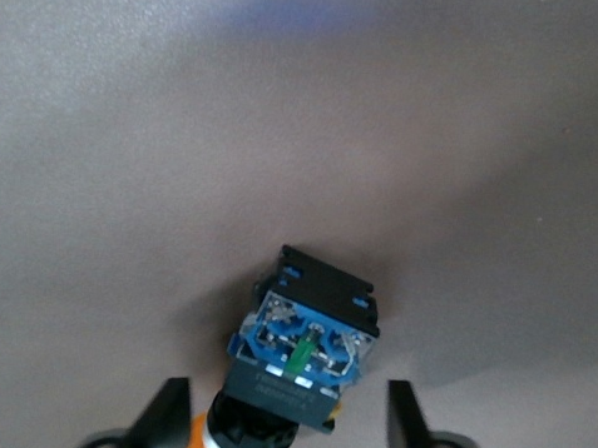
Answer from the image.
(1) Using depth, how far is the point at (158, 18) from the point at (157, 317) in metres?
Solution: approx. 0.094 metres
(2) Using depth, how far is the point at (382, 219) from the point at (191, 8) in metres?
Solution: approx. 0.078 metres
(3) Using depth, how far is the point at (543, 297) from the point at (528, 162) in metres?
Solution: approx. 0.046 metres
